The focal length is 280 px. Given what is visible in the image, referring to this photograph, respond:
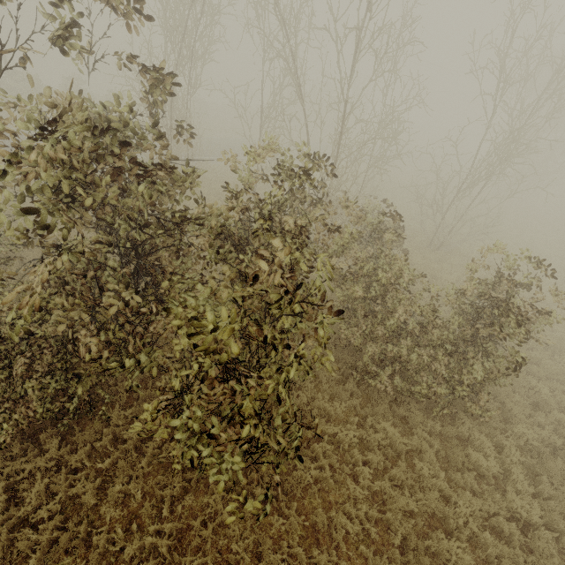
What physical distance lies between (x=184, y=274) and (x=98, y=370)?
292cm

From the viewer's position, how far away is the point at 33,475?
5969 mm

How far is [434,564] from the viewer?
5.81m

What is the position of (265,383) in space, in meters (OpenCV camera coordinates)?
(-0.20, 1.16, 3.23)

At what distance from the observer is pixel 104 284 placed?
525cm

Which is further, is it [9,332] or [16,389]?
[16,389]

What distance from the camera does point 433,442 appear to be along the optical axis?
7.54 m

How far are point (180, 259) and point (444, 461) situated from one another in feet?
27.6

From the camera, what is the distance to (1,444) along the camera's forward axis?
5.95m

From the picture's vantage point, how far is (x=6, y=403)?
540 centimetres

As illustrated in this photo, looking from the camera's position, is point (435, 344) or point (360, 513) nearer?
point (360, 513)

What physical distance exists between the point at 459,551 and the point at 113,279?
853cm

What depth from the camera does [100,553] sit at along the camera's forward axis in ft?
16.9

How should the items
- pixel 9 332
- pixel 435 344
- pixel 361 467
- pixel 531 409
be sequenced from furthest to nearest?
pixel 531 409, pixel 435 344, pixel 361 467, pixel 9 332

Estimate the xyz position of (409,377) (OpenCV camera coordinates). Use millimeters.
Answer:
(3910, 2929, 8719)

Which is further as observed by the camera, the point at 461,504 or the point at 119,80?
the point at 119,80

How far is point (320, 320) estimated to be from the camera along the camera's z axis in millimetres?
2955

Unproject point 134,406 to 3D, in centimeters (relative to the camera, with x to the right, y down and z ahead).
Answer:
(-376, 315, 718)

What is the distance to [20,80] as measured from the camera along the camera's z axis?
25.1m

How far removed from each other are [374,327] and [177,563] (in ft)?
21.5

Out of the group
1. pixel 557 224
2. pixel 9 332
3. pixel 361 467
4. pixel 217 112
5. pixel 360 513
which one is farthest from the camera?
pixel 217 112

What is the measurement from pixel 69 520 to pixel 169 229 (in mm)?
5712
